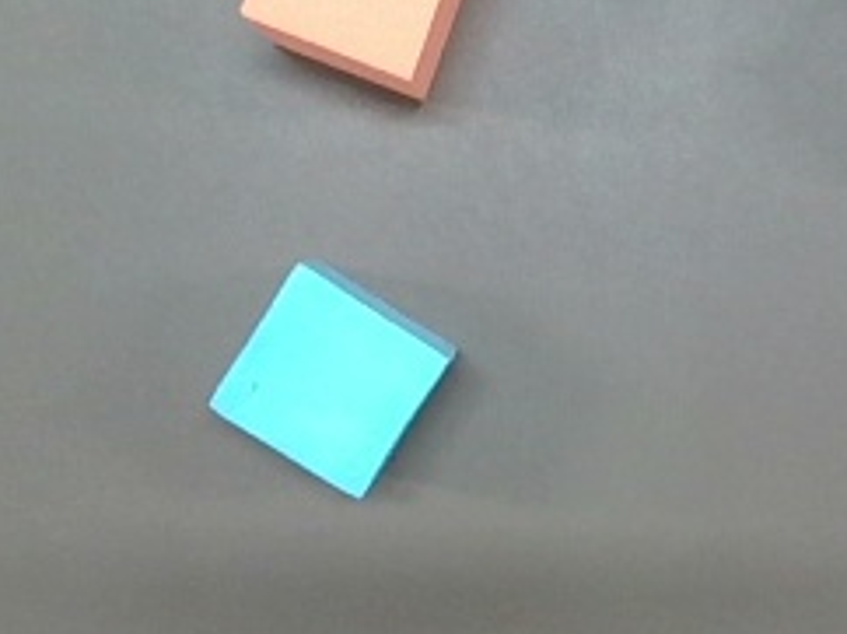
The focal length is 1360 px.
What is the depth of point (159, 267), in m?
0.516
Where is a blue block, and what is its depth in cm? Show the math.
Location: (330, 380)
Endpoints: (256, 330), (412, 430)
Size in pixels = √((412 - 256)² + (430 - 330)²) = 185 px
Physical size ≈ 6.3 cm
Distance = focal length × physical size / size in pixels = 1360 × 6.3 / 185 = 46.3 cm
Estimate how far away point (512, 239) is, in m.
0.519
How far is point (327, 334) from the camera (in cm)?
46.2
